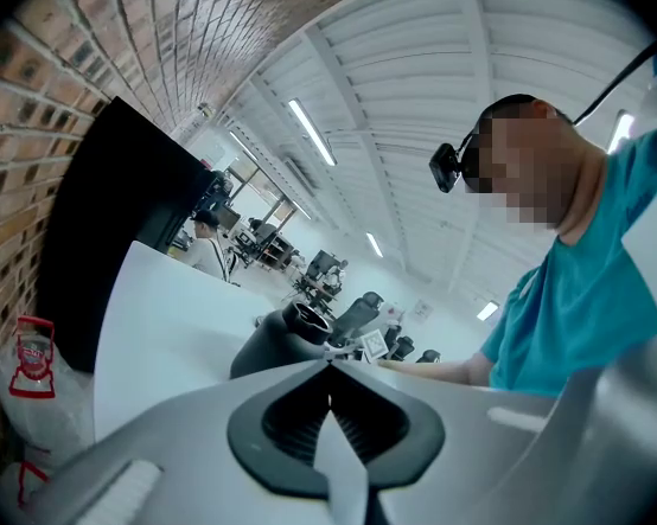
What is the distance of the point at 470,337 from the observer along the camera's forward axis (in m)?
3.33

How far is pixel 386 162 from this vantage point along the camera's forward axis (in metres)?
2.53

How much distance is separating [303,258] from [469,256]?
11.492 feet

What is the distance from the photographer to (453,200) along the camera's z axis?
7.147 feet

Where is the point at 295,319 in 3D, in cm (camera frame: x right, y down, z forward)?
(-5.5, 9.6, 29.0)

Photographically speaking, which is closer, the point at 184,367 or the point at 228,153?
the point at 184,367

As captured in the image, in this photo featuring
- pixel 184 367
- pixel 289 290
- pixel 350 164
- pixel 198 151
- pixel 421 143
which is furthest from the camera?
pixel 289 290

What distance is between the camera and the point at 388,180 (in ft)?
9.31

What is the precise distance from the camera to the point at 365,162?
9.202ft

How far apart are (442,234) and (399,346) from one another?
2.40 metres

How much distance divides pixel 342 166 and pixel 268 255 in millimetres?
2593

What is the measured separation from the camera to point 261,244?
3742mm

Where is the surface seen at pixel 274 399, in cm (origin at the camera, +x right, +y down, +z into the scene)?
(-2.1, 5.3, 5.7)

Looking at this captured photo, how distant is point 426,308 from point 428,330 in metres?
0.49

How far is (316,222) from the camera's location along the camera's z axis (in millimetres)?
4614

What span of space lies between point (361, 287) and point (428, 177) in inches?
107.78

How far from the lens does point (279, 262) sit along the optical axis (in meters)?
4.30

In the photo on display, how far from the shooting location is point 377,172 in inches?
103.39

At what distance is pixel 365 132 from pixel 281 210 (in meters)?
2.94

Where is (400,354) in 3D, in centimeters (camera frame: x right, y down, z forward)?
(153.6, 194.5, 338.6)

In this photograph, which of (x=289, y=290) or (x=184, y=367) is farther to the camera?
(x=289, y=290)

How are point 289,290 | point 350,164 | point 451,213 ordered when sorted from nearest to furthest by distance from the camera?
point 451,213 → point 350,164 → point 289,290

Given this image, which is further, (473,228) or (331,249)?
(331,249)
